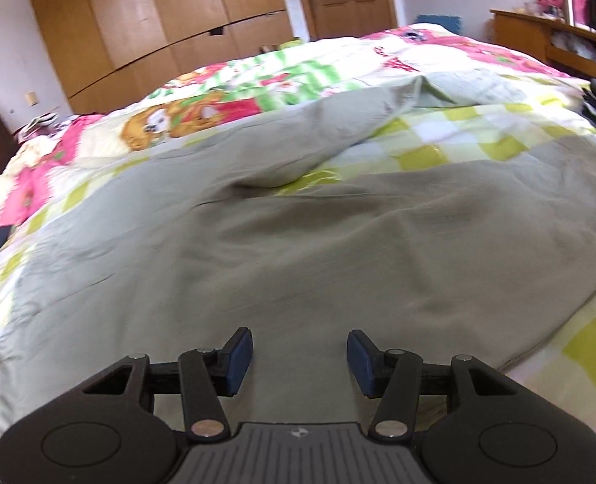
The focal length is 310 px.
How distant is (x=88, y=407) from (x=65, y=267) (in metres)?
0.286

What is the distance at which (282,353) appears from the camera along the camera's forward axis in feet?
0.453

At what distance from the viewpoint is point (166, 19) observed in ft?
5.046

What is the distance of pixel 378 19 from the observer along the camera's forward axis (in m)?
2.320

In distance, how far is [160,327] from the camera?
0.167 metres

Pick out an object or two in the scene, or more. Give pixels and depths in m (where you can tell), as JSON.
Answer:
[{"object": "grey-green pants", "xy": [279, 240], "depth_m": 0.213}, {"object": "bed", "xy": [581, 341]}]

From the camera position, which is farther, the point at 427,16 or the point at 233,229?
the point at 427,16

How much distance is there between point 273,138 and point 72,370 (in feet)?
1.104

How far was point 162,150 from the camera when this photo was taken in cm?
46.3

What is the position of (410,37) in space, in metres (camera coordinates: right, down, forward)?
(0.411, -0.765, 0.931)

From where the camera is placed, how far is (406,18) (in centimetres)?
230.7

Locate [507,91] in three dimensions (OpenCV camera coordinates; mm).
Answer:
(340, -253, 384)

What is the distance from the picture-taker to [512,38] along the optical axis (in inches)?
40.74

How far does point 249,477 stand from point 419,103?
437mm

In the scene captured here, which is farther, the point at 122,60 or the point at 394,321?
the point at 122,60

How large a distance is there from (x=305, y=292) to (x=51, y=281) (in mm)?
277

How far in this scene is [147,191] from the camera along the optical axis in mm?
323
